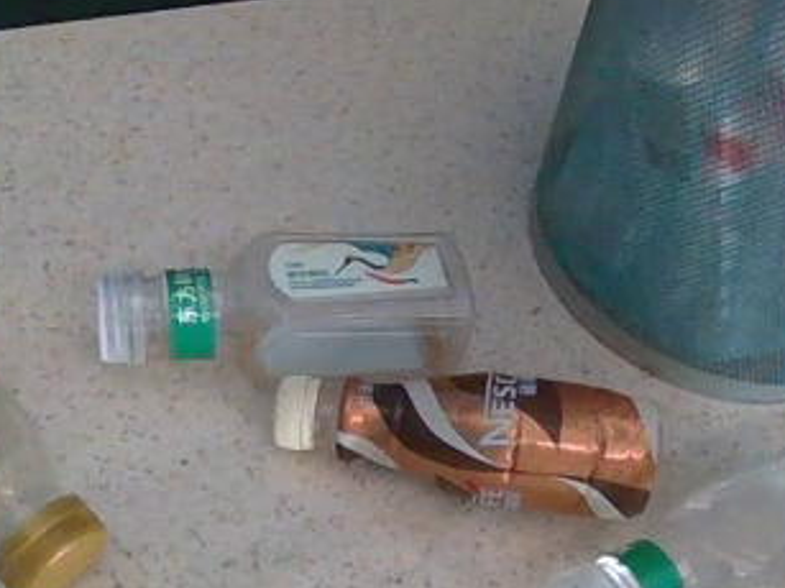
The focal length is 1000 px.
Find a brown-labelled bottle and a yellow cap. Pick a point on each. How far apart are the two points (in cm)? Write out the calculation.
Brown-labelled bottle: at (543, 446), depth: about 41.1 cm
Yellow cap: at (60, 543), depth: about 35.6 cm
Difference in the image plane: about 18.1 cm
Depth difference = 41.1 - 35.6 = 5.5 cm
Straight-line distance = sqrt(difference in the image plane^2 + depth difference^2) = sqrt(18.1^2 + 5.5^2) = 18.9 cm
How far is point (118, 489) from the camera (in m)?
0.41
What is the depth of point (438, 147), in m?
0.59
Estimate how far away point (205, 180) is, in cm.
52.9
